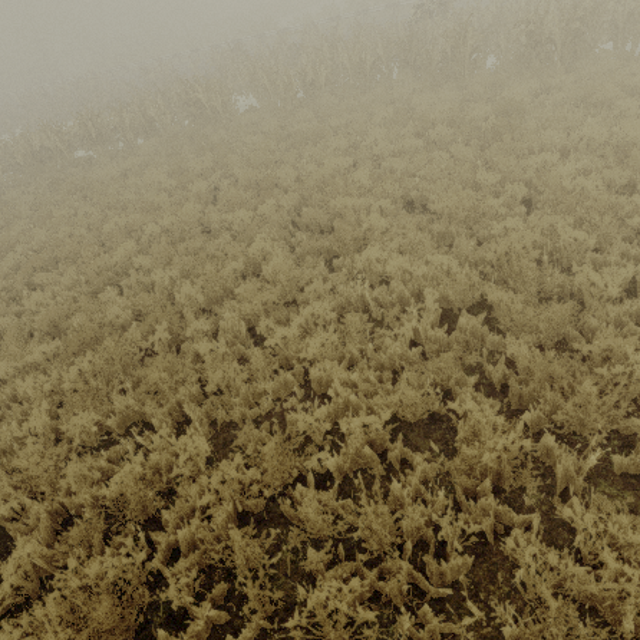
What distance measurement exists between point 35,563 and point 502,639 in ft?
13.9

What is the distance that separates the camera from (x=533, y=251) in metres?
6.46

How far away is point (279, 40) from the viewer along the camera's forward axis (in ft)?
71.2

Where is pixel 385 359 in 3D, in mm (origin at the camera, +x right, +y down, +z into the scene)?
(766, 452, 5831)

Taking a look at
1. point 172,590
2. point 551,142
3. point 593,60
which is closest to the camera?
point 172,590

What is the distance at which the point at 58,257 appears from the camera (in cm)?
987

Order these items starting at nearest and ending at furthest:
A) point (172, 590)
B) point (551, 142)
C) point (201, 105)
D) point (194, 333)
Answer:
point (172, 590) → point (194, 333) → point (551, 142) → point (201, 105)

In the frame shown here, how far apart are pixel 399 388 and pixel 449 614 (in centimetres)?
212

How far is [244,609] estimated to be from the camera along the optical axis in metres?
3.82

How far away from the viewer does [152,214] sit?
35.7 feet

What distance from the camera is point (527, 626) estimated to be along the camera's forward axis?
12.5 ft

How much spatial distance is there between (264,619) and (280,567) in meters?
0.42

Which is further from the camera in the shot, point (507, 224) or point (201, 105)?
point (201, 105)

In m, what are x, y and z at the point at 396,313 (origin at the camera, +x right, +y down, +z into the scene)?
(0.97, -0.12, 6.17)

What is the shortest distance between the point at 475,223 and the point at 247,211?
473 centimetres

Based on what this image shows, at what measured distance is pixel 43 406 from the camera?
571cm

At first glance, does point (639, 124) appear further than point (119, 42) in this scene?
No

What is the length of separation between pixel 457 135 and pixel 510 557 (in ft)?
30.0

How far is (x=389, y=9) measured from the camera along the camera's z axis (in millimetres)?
30733

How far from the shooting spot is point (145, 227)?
972cm

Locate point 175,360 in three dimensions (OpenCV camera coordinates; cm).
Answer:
(-207, 56, 640)

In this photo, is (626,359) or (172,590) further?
(626,359)
